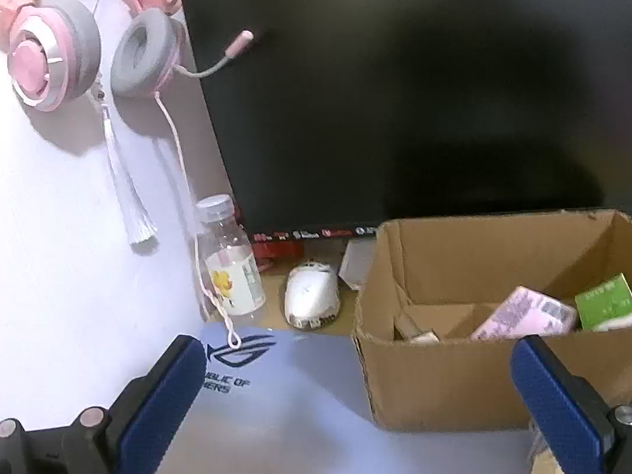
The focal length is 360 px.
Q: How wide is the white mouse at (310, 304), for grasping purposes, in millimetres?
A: I'd put it at 61 millimetres.
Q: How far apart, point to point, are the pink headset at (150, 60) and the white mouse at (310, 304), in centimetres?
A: Roughly 30.1 centimetres in a straight line.
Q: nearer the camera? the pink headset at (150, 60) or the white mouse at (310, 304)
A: The pink headset is nearer the lens.
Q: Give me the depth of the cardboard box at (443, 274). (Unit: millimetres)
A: Close to 346 millimetres.
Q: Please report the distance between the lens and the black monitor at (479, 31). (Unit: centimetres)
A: Somewhere near 23.8 centimetres.
